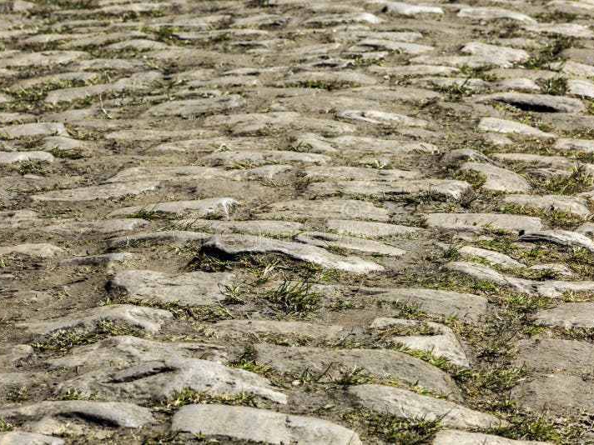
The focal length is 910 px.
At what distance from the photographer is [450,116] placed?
479 cm

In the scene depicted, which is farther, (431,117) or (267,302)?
(431,117)

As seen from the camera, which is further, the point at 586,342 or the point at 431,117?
the point at 431,117

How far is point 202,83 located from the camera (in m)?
5.34

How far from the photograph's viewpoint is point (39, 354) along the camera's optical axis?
252 centimetres

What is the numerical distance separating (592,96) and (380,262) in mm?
2526

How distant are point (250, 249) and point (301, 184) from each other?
835mm

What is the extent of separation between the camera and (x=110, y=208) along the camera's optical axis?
3710 mm

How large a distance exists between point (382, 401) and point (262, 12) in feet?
16.8

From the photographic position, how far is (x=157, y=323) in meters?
2.69

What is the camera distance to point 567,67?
18.2ft

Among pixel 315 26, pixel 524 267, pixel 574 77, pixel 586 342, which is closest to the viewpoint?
pixel 586 342

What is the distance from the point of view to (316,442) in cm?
209

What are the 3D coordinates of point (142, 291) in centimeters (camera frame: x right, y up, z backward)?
(-49, -22, -290)

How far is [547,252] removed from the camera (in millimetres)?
3356

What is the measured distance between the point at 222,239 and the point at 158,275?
296 mm

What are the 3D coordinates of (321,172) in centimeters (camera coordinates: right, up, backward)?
(11, 22, -403)

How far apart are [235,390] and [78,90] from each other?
3.40 m

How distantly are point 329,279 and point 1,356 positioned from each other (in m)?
1.08

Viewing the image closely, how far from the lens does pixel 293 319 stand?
9.06 ft

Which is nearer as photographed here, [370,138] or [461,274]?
[461,274]

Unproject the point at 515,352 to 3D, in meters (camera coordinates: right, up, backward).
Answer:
(0.64, -0.38, -2.67)

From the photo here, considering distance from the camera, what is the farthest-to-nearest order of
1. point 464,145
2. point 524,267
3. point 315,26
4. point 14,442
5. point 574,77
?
point 315,26 → point 574,77 → point 464,145 → point 524,267 → point 14,442
